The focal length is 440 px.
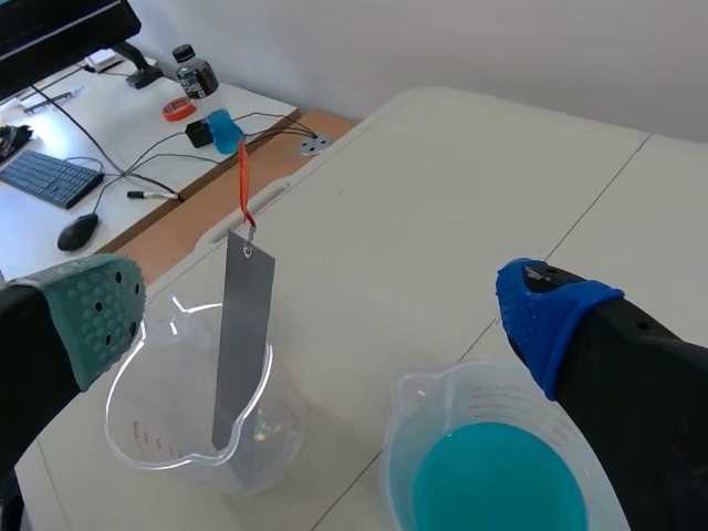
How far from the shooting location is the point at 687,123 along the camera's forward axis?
18.71 inches

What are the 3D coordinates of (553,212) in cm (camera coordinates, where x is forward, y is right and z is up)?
(34.6, 15.5, 4.0)

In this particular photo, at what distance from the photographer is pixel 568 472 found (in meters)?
0.207

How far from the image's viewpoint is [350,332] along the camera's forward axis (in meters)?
0.321

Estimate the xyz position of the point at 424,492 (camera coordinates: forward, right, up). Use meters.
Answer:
(0.223, 0.033, -0.119)

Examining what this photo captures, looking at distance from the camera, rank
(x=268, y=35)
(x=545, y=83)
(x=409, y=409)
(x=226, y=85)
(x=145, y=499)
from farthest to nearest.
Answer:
(x=226, y=85)
(x=268, y=35)
(x=545, y=83)
(x=145, y=499)
(x=409, y=409)

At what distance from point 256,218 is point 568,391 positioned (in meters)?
0.375

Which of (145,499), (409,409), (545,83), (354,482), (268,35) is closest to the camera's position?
(409,409)

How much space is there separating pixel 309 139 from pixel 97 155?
59.8cm

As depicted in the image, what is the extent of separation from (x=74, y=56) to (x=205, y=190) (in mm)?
593

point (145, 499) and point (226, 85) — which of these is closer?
point (145, 499)

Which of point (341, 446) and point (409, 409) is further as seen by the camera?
point (341, 446)

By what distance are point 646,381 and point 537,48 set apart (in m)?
0.581

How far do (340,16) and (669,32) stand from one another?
0.510 metres

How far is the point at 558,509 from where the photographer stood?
0.205 meters

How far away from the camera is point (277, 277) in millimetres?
375

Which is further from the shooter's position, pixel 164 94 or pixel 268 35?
pixel 164 94

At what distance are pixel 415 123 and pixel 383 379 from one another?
0.298 metres

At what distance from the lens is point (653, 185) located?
0.337 m

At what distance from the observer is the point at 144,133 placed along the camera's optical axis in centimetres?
112.0

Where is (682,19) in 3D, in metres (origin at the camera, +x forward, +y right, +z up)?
(0.420, 0.317, 0.240)

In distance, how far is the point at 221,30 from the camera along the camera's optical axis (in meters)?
1.070

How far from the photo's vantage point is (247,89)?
1180 millimetres
